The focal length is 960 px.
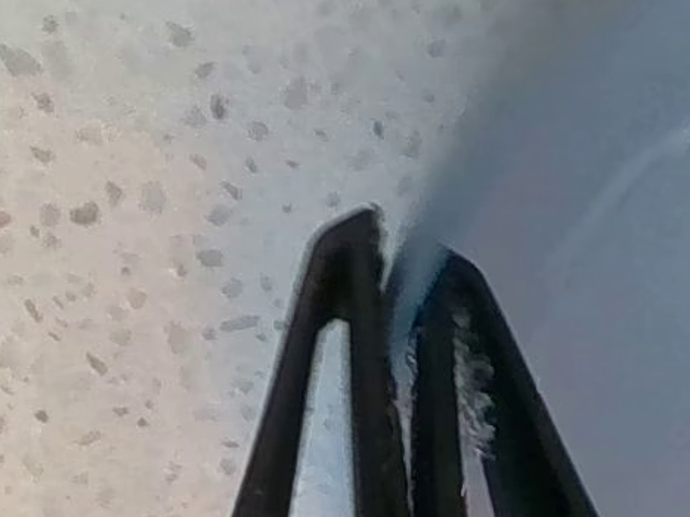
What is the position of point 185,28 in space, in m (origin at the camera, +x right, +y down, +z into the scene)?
(-0.021, -0.029, 0.124)

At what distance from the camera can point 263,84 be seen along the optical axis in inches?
5.13

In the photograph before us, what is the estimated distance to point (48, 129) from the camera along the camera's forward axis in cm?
12.2

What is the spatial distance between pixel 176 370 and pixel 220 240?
0.068 feet

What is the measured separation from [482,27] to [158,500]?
0.278ft

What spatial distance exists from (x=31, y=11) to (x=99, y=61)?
0.010 meters

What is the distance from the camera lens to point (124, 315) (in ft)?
0.440

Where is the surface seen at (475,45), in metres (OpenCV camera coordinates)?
(0.018, -0.029, 0.135)

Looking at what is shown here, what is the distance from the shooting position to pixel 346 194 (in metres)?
0.140

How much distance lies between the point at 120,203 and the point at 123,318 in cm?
1.7

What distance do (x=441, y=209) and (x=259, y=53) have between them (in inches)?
1.35

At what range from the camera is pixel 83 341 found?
0.437 feet

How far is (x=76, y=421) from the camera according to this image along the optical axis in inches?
5.39

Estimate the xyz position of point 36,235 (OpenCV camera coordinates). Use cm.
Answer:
(-4.1, -0.3, 12.6)

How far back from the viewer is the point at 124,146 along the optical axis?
4.98 inches

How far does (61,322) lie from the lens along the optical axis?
131mm

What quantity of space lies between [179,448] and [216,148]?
47 millimetres

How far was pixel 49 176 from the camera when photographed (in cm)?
12.4
